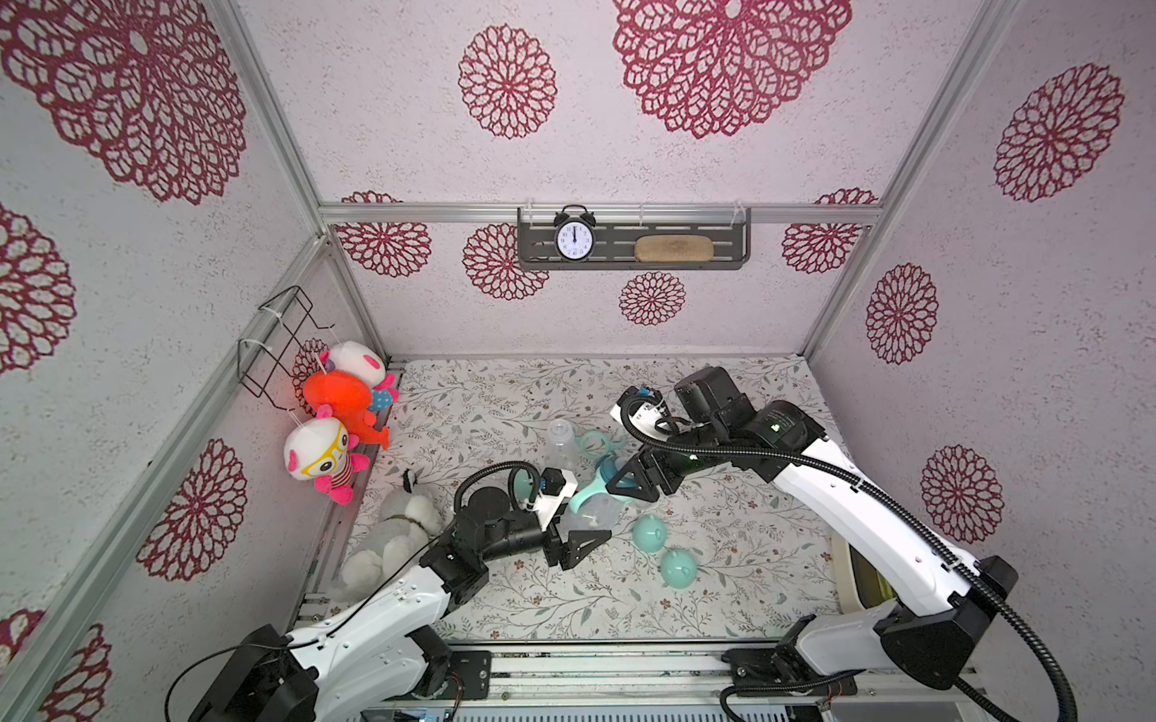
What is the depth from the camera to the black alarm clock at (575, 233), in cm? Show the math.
Edge pixels: (575, 203), (575, 263)
Actual span ≈ 12.6 cm
Apparent span = 263 − 203 = 60 px
Focal length ≈ 450 px
Distance from the camera = focal length × actual span ÷ apparent span = 450 × 12.6 ÷ 60 = 94.5 cm
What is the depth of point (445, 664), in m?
0.672
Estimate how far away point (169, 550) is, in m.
0.623
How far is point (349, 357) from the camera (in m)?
0.957
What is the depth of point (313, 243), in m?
0.944
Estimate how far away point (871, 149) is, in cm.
86.8
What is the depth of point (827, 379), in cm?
121.4
